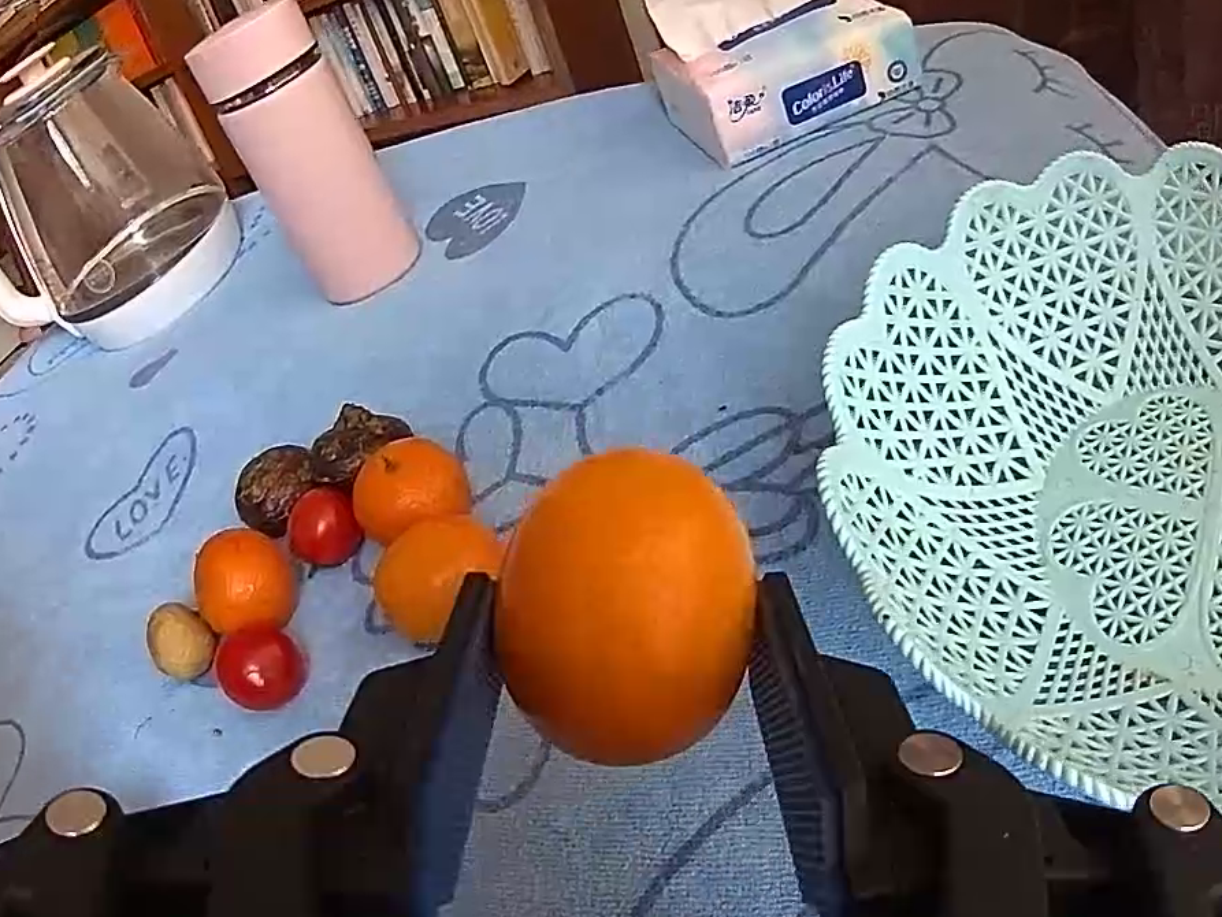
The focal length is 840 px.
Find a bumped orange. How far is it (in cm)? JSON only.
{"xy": [419, 575], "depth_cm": 23.3}
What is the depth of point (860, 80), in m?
0.406
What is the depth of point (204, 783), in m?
0.225
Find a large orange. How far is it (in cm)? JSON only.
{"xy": [624, 612], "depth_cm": 10.2}
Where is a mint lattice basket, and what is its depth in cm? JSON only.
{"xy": [1217, 482], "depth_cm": 19.2}
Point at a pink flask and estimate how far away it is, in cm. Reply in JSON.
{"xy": [274, 93], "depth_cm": 36.3}
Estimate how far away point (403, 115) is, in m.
1.377
